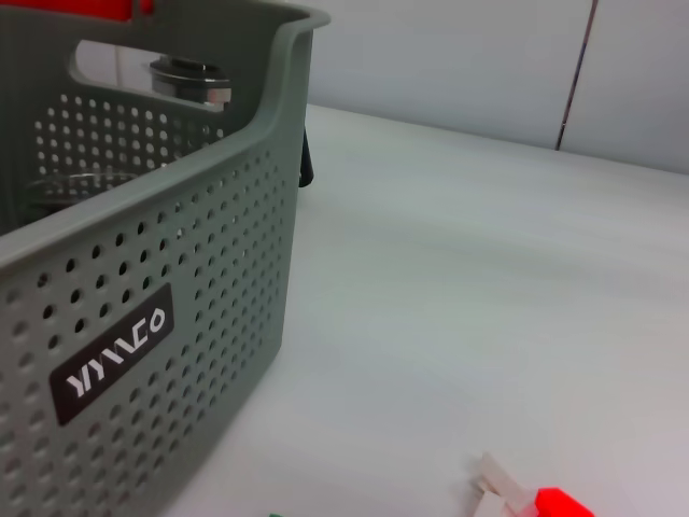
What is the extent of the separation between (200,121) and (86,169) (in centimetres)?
9.2

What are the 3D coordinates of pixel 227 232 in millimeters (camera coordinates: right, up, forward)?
(-45, 13, 268)

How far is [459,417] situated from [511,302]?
13.9cm

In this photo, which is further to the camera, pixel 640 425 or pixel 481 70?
pixel 481 70

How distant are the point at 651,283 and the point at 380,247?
8.29 inches

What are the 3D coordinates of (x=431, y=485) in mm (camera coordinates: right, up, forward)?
(44, -105, 311)

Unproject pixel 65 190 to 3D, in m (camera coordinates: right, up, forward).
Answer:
(-0.172, 0.046, 0.419)

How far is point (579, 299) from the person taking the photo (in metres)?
0.479

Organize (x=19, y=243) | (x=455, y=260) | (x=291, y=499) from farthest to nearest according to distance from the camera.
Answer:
(x=455, y=260) > (x=291, y=499) > (x=19, y=243)

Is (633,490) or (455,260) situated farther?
(455,260)

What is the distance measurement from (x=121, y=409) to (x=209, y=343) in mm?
57

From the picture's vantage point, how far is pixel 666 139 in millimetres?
771

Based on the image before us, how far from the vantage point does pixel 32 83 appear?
41.1 cm

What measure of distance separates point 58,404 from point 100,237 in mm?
51

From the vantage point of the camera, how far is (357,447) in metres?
0.328

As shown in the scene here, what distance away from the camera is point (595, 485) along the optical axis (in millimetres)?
320

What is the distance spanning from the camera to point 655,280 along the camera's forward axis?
0.516 metres

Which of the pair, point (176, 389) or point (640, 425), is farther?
point (640, 425)

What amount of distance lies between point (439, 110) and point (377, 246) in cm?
38.5

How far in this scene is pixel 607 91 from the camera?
77.2 centimetres

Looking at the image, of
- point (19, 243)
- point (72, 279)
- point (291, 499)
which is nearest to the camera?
point (19, 243)

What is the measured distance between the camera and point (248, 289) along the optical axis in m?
0.303

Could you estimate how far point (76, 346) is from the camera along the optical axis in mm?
196
